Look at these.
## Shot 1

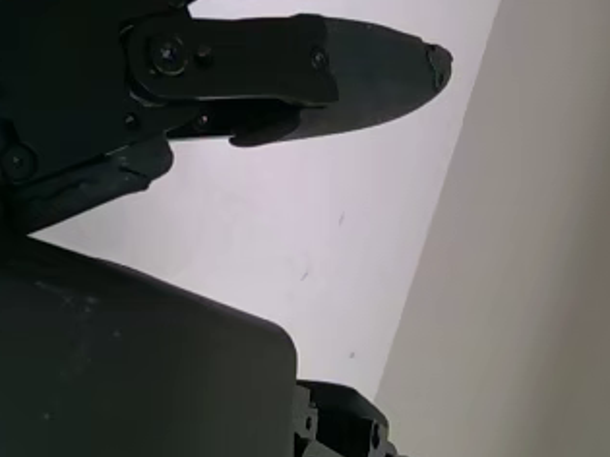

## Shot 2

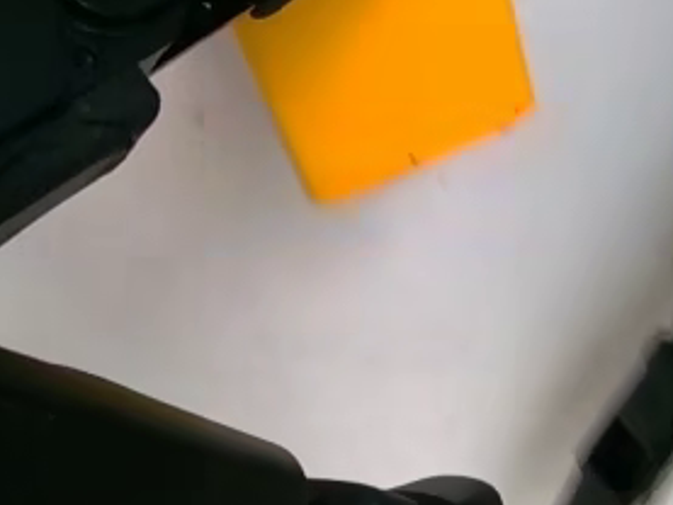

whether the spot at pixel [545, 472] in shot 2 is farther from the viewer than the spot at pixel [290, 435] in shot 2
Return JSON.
{"answer": true}
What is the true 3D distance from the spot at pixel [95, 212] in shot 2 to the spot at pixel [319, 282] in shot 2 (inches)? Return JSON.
{"answer_in": 3}
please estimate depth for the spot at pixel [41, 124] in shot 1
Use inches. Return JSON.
{"answer_in": 3}
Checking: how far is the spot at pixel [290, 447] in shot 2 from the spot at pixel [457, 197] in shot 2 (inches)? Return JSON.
{"answer_in": 5}
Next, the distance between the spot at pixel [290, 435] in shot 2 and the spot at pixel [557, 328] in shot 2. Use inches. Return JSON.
{"answer_in": 4}
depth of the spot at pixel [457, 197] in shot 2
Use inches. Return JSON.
{"answer_in": 13}
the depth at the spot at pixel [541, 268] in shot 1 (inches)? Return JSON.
{"answer_in": 27}
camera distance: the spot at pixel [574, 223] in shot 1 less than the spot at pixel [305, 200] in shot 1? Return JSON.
{"answer": false}
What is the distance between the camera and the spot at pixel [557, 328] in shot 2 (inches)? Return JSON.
{"answer_in": 15}
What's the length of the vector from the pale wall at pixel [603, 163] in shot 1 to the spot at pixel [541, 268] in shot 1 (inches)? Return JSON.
{"answer_in": 4}
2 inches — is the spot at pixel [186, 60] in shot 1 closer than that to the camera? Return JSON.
{"answer": false}
